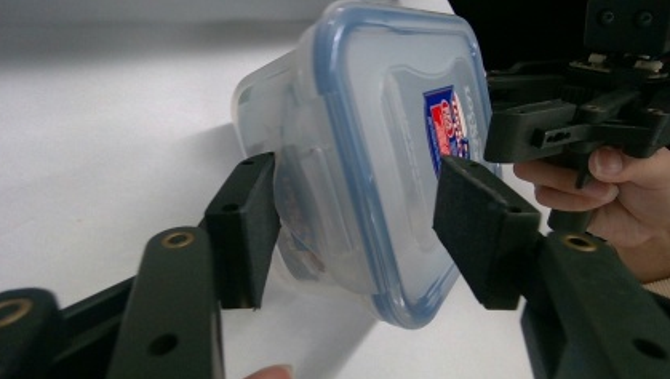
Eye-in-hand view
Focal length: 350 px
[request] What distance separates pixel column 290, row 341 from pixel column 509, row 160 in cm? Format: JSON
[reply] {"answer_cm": 11.8}
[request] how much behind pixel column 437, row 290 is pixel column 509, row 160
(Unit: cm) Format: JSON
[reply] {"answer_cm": 4.1}
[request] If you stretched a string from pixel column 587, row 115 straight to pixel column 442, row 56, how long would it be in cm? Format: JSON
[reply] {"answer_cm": 7.8}
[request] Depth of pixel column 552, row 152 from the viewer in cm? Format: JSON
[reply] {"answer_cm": 16.0}
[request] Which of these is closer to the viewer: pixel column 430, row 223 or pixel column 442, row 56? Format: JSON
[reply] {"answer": "pixel column 430, row 223"}
